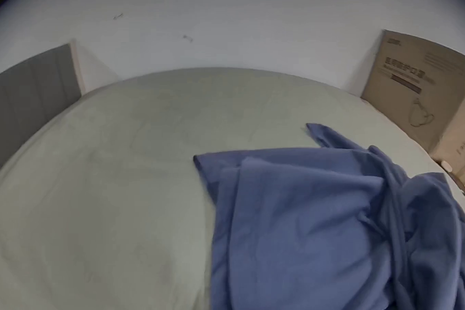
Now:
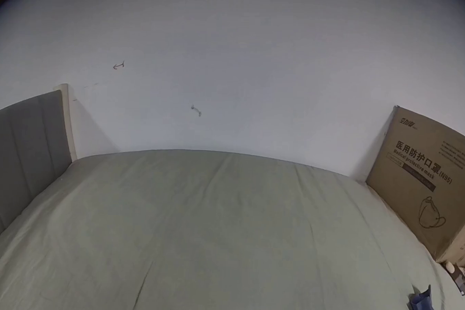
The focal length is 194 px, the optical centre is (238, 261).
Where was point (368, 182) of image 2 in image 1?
[363, 97]
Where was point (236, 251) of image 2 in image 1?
[199, 92]
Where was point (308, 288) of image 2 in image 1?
[255, 103]
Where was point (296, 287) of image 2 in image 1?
[243, 102]
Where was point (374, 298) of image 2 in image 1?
[330, 121]
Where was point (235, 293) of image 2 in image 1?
[190, 103]
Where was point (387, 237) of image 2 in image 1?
[365, 114]
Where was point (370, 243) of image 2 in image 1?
[340, 107]
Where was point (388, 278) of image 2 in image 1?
[353, 123]
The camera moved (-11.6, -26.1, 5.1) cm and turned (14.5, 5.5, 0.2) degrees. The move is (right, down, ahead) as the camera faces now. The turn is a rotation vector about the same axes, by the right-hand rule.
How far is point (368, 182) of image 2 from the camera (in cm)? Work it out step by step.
Match in image 1: (363, 97)
Lens distortion: too large to triangulate
Estimated depth ~ 86.8 cm
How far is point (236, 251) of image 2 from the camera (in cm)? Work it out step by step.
Match in image 1: (199, 92)
Lens distortion: too large to triangulate
Estimated depth ~ 33.4 cm
